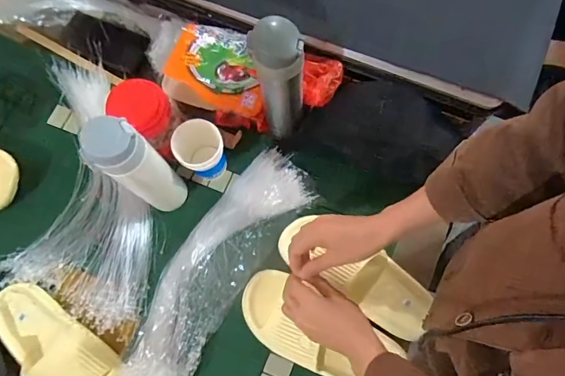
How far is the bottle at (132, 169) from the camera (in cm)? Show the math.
Opposite edges: (81, 127), (187, 195)
Actual size: about 17.4 cm
Apparent size = sqrt((187 - 81)^2 + (195 - 127)^2) = 126 px
Focal length: about 400 px
Depth = focal length * actual size / apparent size = 400 * 17.4 / 126 = 55.2 cm
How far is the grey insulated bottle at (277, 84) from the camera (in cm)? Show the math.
Opposite edges: (262, 18), (293, 130)
Actual size: about 17.0 cm
Apparent size = sqrt((293 - 262)^2 + (130 - 18)^2) = 116 px
Depth = focal length * actual size / apparent size = 400 * 17.0 / 116 = 58.6 cm
